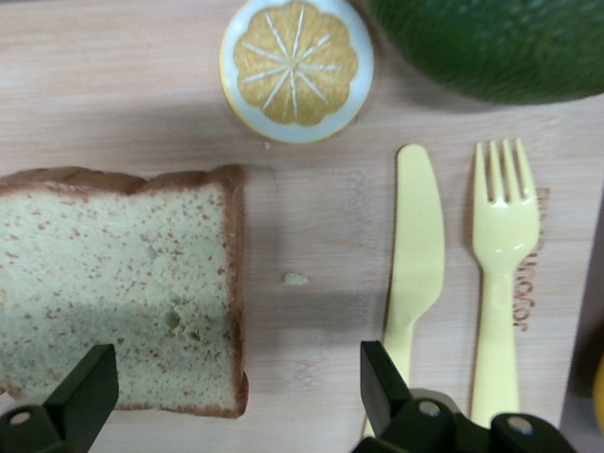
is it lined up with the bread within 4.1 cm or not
No.
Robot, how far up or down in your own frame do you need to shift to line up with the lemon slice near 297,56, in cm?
Up 11.3 cm.
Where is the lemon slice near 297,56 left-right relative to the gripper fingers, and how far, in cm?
Right 2.2 cm.
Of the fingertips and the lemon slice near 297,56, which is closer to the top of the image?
The lemon slice near 297,56.
